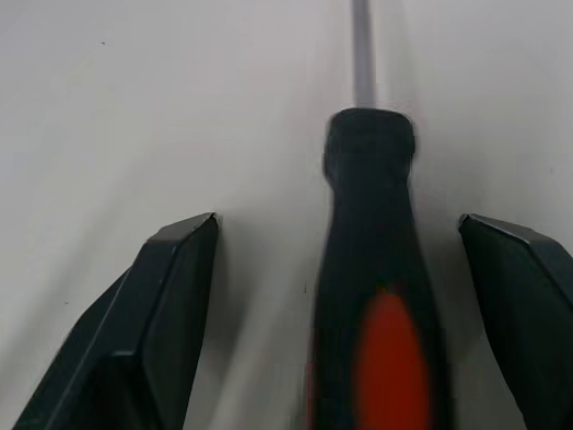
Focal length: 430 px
Let me know the depth of the spot at pixel [244, 328]. I need it in centimetres.
Around 9 centimetres.
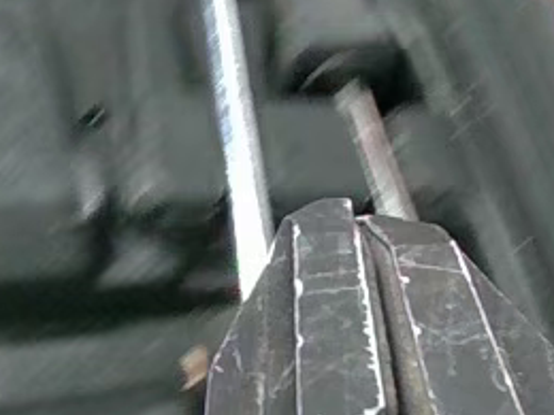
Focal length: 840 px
Let me know the depth of the spot at pixel [356, 77]. I need it in centimetres.
Around 15 centimetres.
